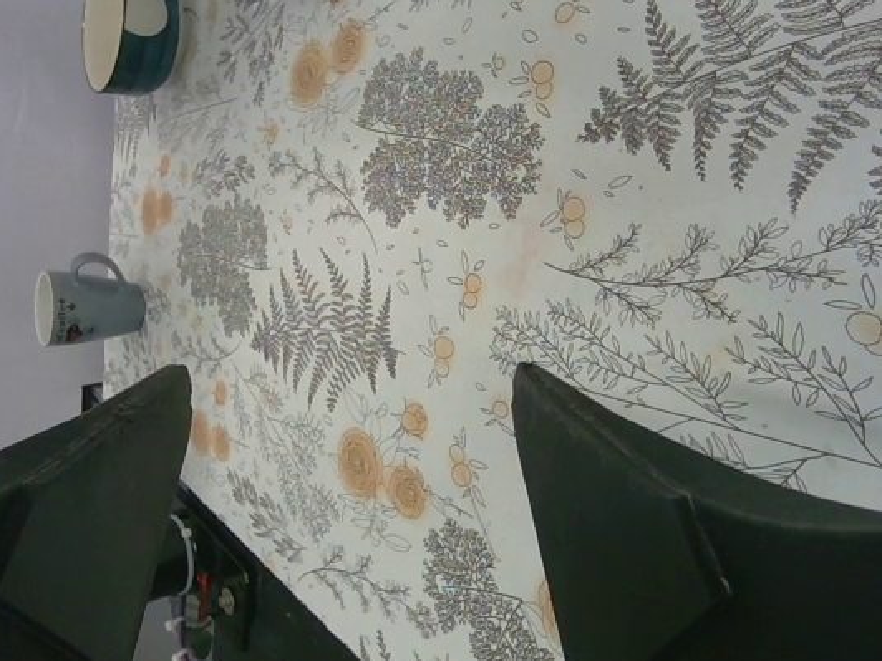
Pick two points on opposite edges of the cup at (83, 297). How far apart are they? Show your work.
Real span ≈ 9.4 cm
Edges: (35, 305), (140, 288)
Span in pixels = √((140 − 35)² + (305 − 288)²) = 106 px
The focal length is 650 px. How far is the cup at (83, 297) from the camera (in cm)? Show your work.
Depth = focal length × real span ÷ span in pixels = 650 × 9.4 ÷ 106 = 57.6 cm
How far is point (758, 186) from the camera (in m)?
0.21
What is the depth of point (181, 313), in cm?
56.6
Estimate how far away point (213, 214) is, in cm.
51.5
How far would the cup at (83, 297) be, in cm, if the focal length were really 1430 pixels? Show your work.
Depth = focal length × real span ÷ span in pixels = 1430 × 9.4 ÷ 106 = 126.8 cm
